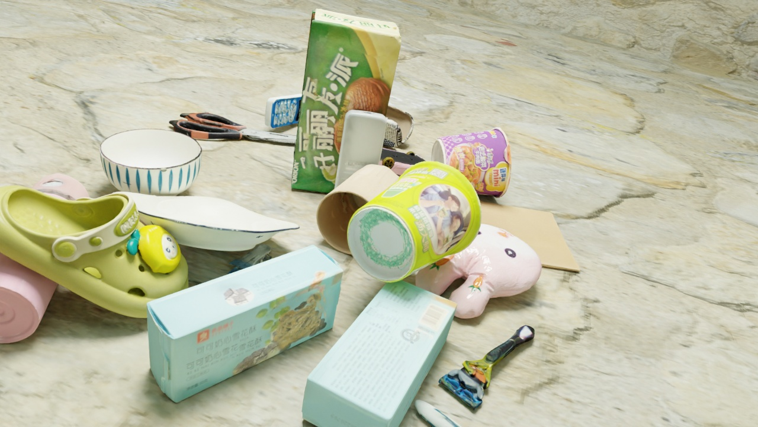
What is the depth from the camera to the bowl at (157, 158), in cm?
68.2
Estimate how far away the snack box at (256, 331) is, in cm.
48.9
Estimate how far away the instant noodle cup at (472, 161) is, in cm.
83.7
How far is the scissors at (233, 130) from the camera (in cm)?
89.5
